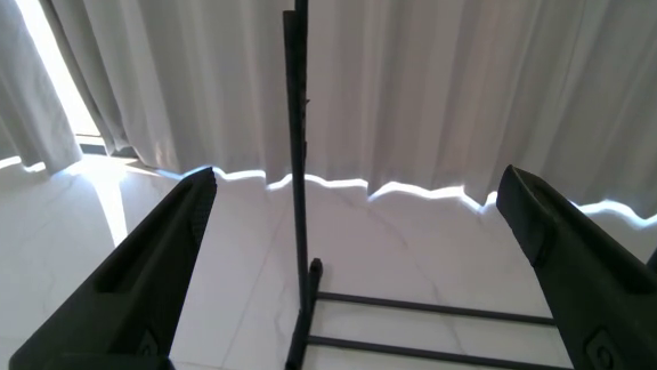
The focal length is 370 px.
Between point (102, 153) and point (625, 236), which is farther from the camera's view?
point (102, 153)

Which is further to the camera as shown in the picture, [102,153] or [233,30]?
[102,153]

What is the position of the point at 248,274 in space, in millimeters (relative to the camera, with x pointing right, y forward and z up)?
(-241, 1110, -271)

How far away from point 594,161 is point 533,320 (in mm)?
675

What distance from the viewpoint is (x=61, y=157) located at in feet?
5.017

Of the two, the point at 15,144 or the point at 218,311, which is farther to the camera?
the point at 15,144

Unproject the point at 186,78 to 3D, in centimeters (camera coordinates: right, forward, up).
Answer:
(-52.0, 135.2, 39.1)

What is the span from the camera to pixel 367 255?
1.188m

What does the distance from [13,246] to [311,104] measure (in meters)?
1.096

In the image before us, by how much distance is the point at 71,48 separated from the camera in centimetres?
134.0

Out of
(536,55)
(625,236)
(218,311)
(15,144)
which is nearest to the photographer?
(218,311)

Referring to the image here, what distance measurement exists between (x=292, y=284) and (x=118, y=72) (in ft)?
3.391

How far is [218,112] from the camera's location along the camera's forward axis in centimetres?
140.9

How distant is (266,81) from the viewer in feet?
4.279

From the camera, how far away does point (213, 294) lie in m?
1.046

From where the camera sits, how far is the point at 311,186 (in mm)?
1479

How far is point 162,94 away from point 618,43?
1.506 m

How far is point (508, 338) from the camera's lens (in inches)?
36.96

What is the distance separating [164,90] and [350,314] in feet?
3.375

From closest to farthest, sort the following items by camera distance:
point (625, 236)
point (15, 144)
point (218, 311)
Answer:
point (218, 311) → point (625, 236) → point (15, 144)

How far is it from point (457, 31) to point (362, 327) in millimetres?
924

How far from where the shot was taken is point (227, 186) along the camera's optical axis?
58.27 inches

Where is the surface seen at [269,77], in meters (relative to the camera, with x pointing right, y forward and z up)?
(-0.205, 1.300, 0.379)
